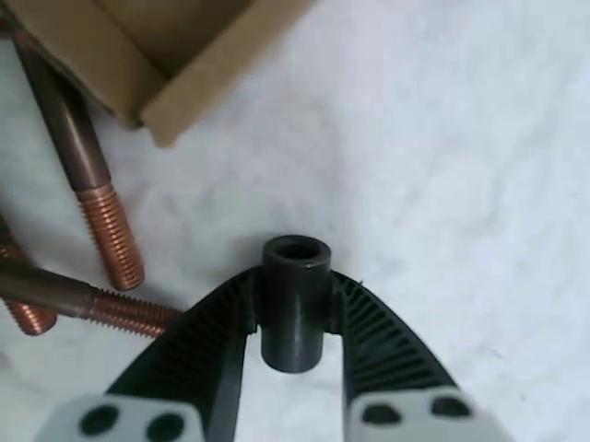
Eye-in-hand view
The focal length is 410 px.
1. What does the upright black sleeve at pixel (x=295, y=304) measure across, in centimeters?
It measures about 1.9 centimeters.
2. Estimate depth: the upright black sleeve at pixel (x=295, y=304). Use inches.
The depth is 4.4 inches.
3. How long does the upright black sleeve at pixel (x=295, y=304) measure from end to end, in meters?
close to 0.039 meters
